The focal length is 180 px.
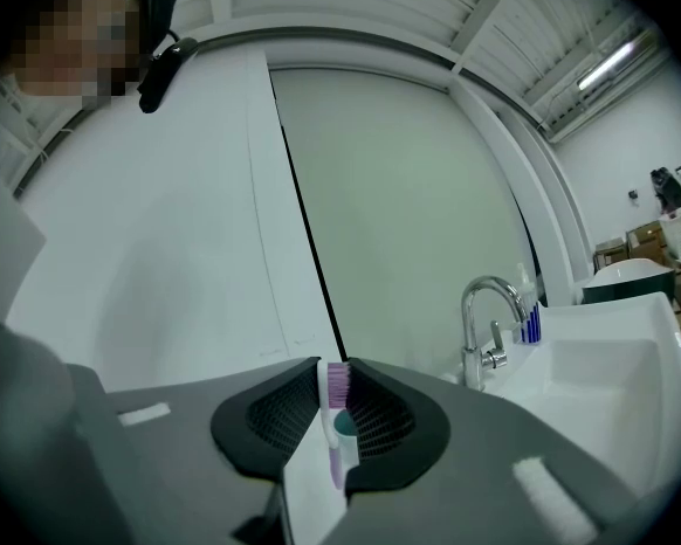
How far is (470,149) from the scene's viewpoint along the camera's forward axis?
3.189 ft

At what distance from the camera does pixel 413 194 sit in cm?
70.7

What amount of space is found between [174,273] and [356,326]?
0.497 meters

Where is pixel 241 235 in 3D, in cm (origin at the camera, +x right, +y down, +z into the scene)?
(-21.1, -8.0, 34.5)

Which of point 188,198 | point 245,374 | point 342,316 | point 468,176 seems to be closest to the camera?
point 245,374

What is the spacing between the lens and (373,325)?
0.542m

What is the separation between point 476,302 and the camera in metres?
0.672

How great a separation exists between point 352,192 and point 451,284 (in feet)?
1.751

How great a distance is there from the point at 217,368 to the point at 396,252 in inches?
24.40

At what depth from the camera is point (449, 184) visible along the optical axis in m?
0.794

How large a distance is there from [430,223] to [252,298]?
712 mm

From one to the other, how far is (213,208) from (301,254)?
0.239 m

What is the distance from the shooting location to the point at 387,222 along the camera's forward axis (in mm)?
641

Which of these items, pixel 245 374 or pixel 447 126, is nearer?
pixel 245 374

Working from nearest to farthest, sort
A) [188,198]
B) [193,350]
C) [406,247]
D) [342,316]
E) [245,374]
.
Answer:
[245,374]
[193,350]
[188,198]
[342,316]
[406,247]

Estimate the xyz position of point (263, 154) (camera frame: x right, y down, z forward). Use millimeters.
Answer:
(-199, -309, 394)

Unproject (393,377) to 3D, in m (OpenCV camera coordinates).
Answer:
(0.025, 0.050, 0.075)

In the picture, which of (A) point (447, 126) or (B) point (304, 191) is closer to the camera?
(B) point (304, 191)

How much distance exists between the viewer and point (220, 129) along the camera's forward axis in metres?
0.390

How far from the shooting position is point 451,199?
766 millimetres

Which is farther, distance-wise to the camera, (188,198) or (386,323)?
(386,323)

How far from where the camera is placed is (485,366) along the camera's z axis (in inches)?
11.84

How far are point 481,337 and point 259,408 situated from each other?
3.001ft
